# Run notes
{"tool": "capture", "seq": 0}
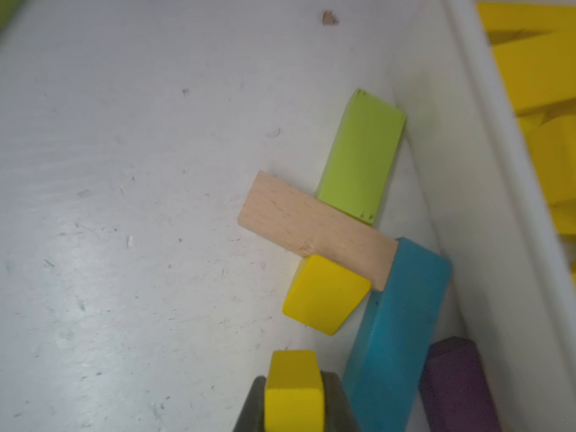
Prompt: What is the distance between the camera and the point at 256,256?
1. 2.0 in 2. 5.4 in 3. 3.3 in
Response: 2

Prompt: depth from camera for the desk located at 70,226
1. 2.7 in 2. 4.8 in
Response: 2

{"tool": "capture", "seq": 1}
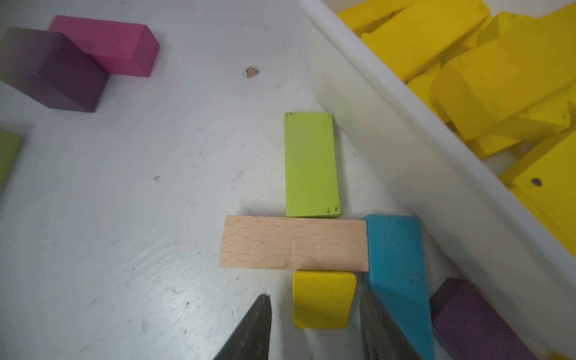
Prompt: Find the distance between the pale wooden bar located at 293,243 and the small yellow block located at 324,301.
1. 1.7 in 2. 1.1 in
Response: 2

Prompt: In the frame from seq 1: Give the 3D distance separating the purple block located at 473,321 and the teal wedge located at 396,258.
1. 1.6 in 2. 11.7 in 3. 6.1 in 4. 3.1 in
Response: 1

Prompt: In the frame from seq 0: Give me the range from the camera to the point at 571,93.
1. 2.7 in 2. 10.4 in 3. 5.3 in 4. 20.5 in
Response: 3

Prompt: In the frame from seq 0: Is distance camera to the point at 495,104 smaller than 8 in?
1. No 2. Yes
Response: 2

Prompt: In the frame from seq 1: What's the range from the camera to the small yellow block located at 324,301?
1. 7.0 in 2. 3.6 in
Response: 2

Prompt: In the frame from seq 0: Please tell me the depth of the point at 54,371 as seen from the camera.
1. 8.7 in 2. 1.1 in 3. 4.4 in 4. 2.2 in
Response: 3

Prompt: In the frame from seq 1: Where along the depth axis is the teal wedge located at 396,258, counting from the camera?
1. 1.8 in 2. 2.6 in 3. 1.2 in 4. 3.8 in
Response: 4

